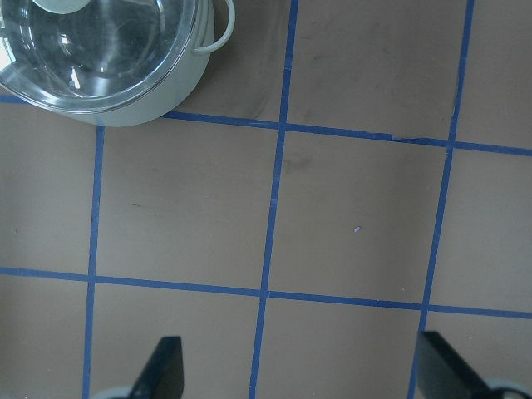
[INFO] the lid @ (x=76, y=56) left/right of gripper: left
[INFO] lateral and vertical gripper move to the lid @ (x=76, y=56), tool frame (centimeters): 24.2 to the left, 20.2 up
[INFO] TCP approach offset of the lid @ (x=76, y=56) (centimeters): 32.0
